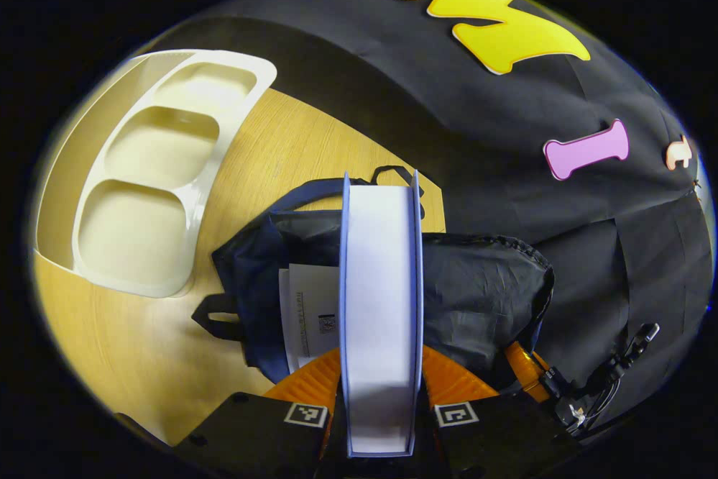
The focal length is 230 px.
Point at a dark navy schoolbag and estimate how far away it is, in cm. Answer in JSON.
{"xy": [489, 293], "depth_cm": 25.8}
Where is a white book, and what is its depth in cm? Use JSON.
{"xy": [305, 314], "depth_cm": 25.3}
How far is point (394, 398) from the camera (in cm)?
9.8
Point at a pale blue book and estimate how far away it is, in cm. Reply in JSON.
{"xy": [381, 300], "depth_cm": 11.2}
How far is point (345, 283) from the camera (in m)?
0.111
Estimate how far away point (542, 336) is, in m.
0.724
